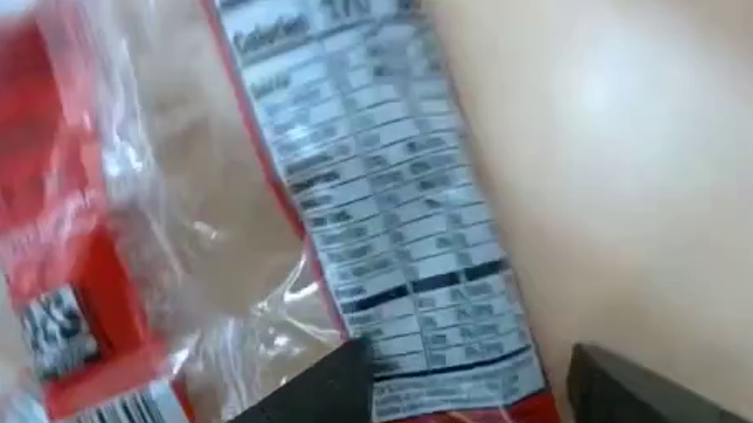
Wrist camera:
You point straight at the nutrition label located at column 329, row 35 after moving 3.0 centimetres to the left and 6.2 centimetres up.
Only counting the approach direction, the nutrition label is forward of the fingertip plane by 2.1 centimetres.
